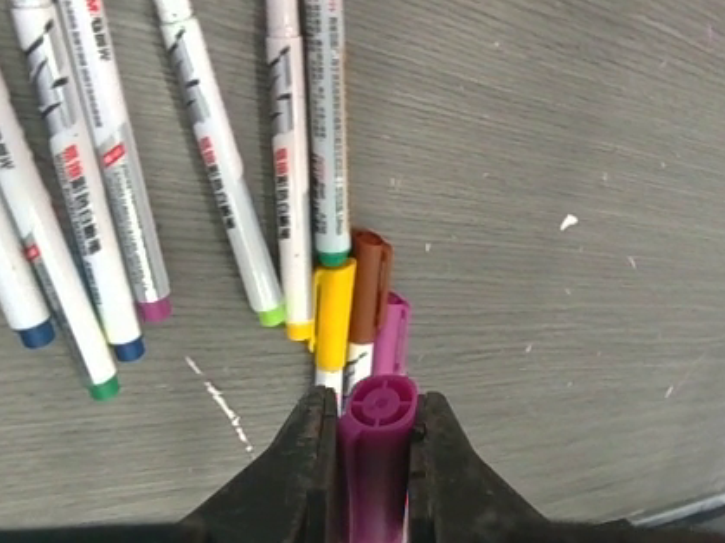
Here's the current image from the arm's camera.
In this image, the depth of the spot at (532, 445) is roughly 38.8 cm.
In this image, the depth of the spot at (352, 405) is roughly 12.1 cm.
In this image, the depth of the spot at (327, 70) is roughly 22.7 cm.
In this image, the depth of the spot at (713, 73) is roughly 36.2 cm.
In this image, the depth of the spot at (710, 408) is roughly 50.9 cm.
